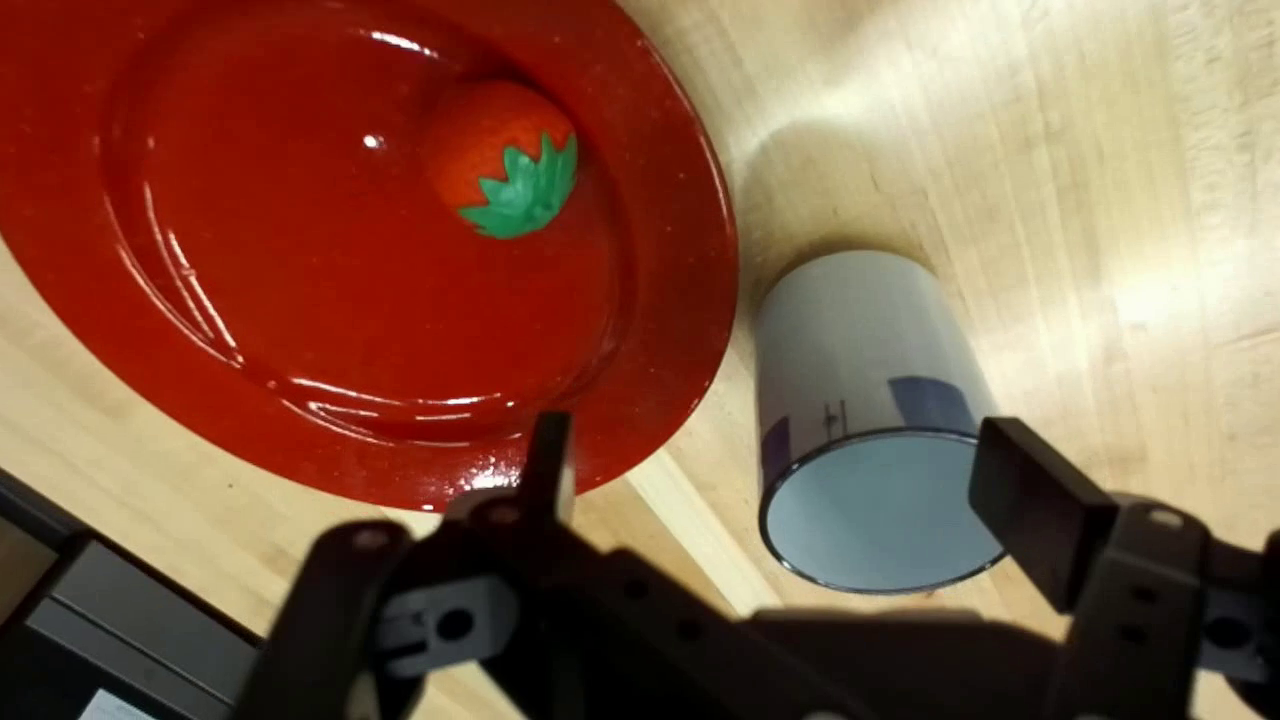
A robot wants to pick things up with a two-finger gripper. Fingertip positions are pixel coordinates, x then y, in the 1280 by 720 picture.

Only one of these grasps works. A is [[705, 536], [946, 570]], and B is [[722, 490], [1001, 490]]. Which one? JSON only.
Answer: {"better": "B", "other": "misses"}

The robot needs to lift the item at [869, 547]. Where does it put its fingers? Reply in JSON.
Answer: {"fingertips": [[720, 469], [986, 425]]}

